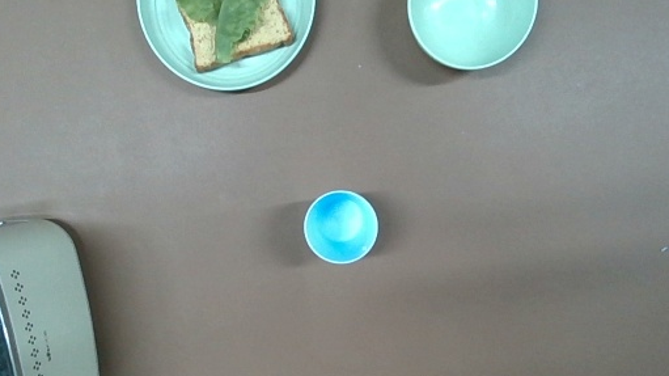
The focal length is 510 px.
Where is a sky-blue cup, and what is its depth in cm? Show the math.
Location: (342, 222)
Opposite edges: (341, 190), (341, 263)
Span in the image = 263 - 190 = 73 px
Actual span ≈ 8.3 cm
Distance from the camera = focal length × actual span / span in the image = 510 × 8.3 / 73 = 58.0 cm
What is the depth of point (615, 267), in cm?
61.8
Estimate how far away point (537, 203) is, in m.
0.609
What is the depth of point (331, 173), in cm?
60.8
